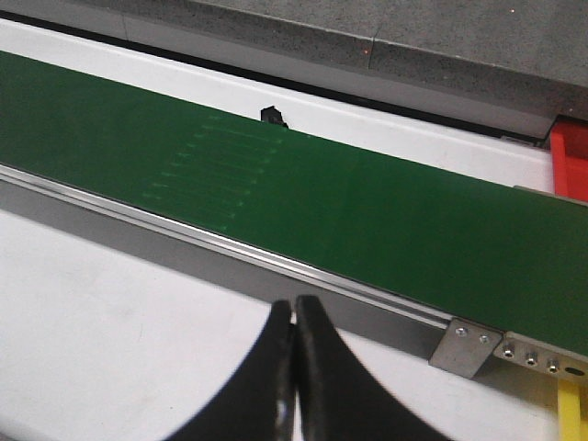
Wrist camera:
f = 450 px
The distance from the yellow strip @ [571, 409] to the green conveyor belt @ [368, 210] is 0.20 metres.
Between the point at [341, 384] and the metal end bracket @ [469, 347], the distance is 0.28 metres.
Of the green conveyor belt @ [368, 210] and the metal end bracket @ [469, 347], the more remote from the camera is the green conveyor belt.
